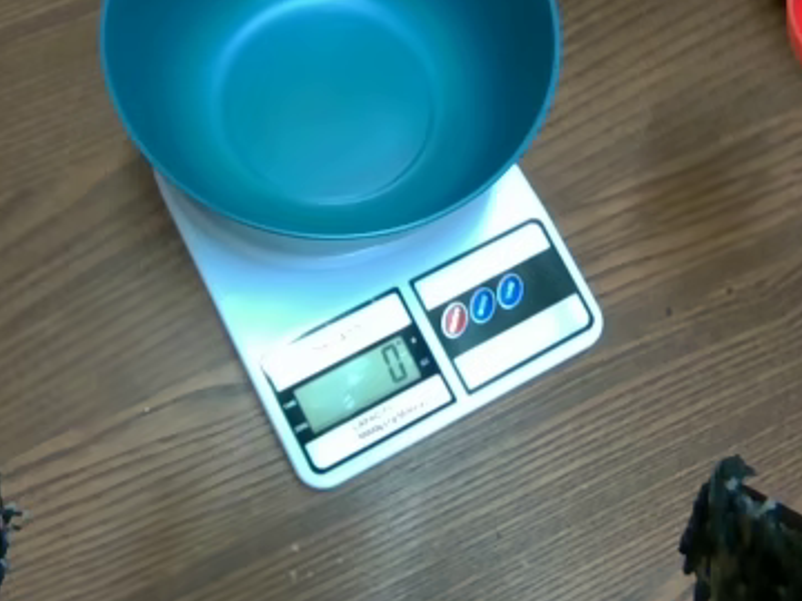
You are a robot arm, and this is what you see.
Query: Looking down the gripper's axis, how far ahead of the tips is the white scale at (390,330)? Tell me briefly.
Result: 20.0 cm forward.
Query: Looking down the gripper's axis, how far ahead of the tips is the blue bowl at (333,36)? Tell me briefly.
Result: 27.4 cm forward.
Query: Looking down the gripper's axis, how far ahead of the tips is the display? Tell me briefly.
Result: 18.8 cm forward.
Query: Is the pointing axis of your fingers within 4.3 cm of the blue bowl? Yes or no?
Result: yes
